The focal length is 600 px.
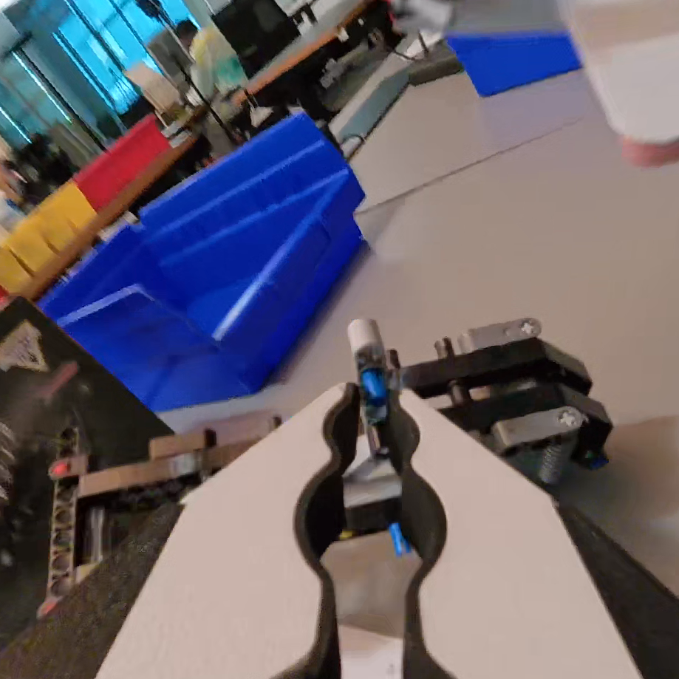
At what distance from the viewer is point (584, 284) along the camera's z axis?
0.955ft

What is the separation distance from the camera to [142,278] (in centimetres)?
67.1

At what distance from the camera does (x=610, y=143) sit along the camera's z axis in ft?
1.29

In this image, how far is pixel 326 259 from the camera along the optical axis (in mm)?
476

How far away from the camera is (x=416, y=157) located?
62.4 centimetres

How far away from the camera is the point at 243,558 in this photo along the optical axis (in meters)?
0.08

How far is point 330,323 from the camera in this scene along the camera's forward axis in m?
0.43

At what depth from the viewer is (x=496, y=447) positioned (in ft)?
0.51
